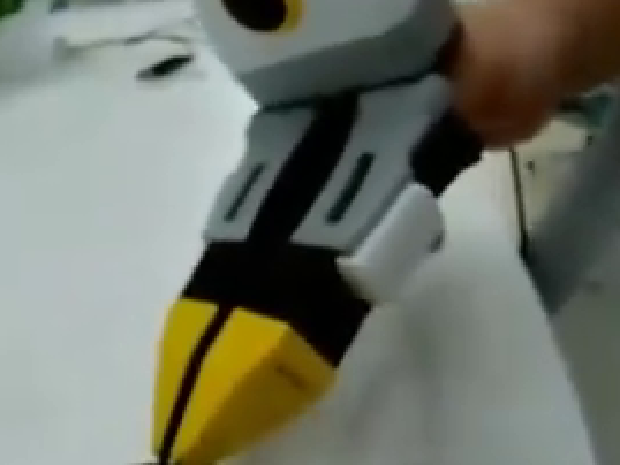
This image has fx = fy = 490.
Guess how far the spot at pixel 238,35 is from the lens. I need it in inches. Roughly is fine.

6

camera to the spot at pixel 388,286 distance pls
I need it in inches. Roughly is fine.

5

Is the spot at pixel 91,256 at less than 20 in from the camera?

Yes

Can you tell if the spot at pixel 160,21 is closer to the camera than the spot at pixel 263,67?

No

Which is closer: the spot at pixel 508,72, the spot at pixel 77,49?

spot at pixel 508,72

Find the distance between the spot at pixel 263,67 and the spot at pixel 160,21. I need it in inches. Roughly is fine.

40

